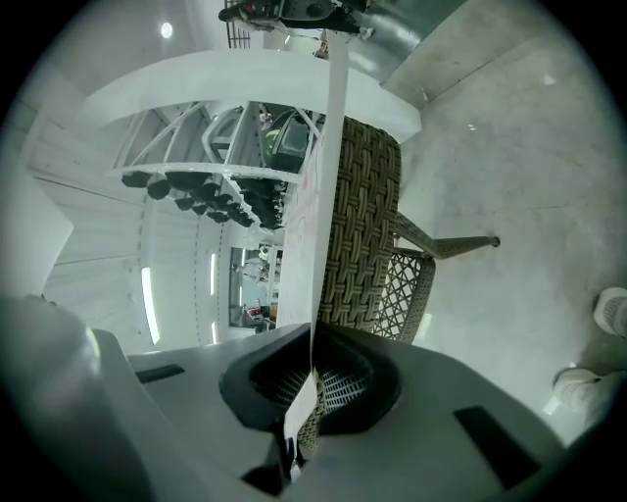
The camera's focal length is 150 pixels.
For this image, determine the depth of pixel (196, 220). [feet] -> The camera is separated from pixel (196, 220) by 10.7 ft.
Identify the one closer to the camera: pixel (201, 254) or pixel (182, 248). -> Comparing pixel (201, 254) and pixel (182, 248), the smaller distance from the camera belongs to pixel (182, 248).
What's the spatial distance between pixel (182, 248) and pixel (187, 219)? [feet] -> The straight-line distance between pixel (182, 248) and pixel (187, 219) is 2.3 ft.
what is distance of pixel (261, 202) to the camera
[feet] -> In camera coordinates, pixel (261, 202) has a depth of 2.9 ft.
What's the spatial distance between pixel (219, 127) and pixel (201, 254)? [feet] -> Pixel (201, 254) lies at a distance from pixel (219, 127) of about 13.7 ft.
Figure out whether pixel (187, 219) or pixel (219, 127) is nearer the camera. -> In this photo, of pixel (219, 127) and pixel (187, 219), the one closer to the camera is pixel (219, 127).
How far into the scene is pixel (278, 178), counting from the camera? [feet] -> Along the camera's viewing axis, pixel (278, 178) is 2.3 ft out.
